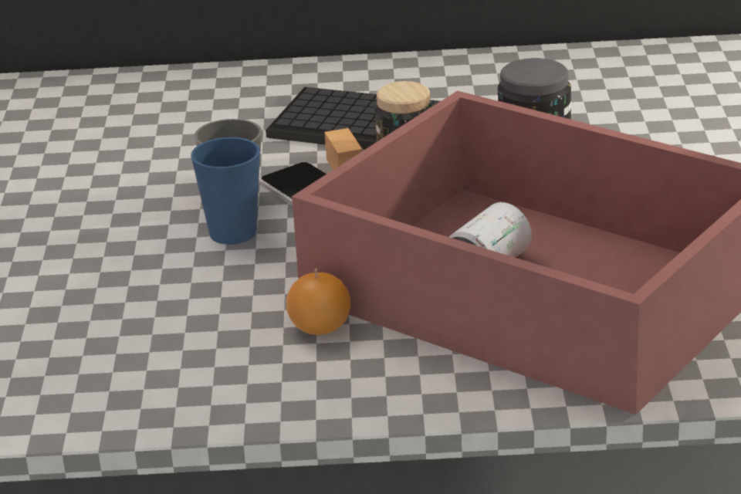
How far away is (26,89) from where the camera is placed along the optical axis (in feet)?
7.926

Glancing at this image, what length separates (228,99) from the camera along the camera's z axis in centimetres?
235.5

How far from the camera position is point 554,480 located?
8.635ft

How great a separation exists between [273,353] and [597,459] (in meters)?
0.977

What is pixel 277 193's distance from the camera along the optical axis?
210.9 cm

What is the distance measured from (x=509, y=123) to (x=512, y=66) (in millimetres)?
87

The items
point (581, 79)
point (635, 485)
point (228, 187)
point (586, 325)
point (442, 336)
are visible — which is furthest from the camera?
point (635, 485)

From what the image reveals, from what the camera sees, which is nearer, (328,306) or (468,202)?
(328,306)

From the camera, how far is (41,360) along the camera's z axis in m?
1.827

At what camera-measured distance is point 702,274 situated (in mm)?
1736

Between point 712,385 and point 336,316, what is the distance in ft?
1.228

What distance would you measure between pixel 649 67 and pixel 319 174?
1.676 feet

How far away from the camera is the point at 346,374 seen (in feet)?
5.834

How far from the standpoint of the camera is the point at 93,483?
8.788 feet

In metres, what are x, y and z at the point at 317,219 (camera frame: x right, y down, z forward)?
(-0.053, -0.028, 1.843)

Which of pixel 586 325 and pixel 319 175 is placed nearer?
pixel 586 325

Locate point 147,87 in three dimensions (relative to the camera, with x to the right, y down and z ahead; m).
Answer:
(-0.294, -0.210, 2.402)
